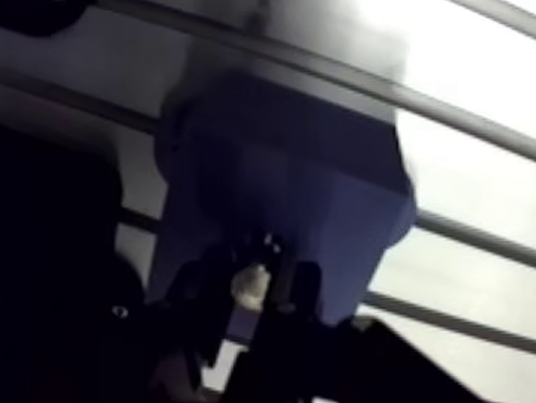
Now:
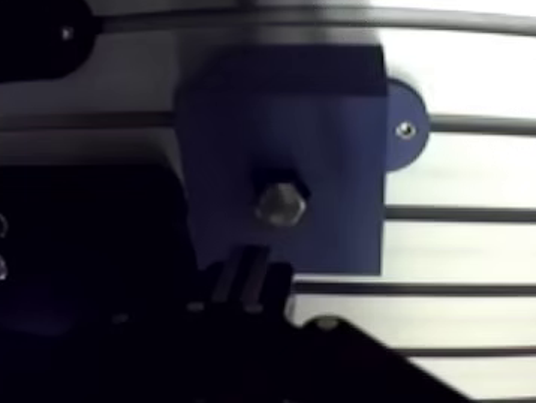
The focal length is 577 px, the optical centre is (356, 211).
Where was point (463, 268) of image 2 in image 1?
hidden
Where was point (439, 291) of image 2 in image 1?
hidden
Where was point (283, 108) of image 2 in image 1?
[269, 164]
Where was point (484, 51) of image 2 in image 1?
[473, 157]
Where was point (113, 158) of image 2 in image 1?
[61, 138]
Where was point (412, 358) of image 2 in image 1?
out of view
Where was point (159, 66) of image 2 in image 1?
[142, 62]
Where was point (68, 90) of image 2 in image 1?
[39, 52]
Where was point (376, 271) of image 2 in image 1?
hidden
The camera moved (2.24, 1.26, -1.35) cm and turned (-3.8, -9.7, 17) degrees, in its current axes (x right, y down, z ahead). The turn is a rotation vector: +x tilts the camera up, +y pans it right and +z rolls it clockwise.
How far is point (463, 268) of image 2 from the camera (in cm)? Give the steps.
Match in image 1: hidden, so can't triangulate
Depth by eye ≈ 31.1 cm
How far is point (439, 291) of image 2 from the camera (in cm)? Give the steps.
Match in image 1: hidden, so can't triangulate
Depth by eye ≈ 32.4 cm
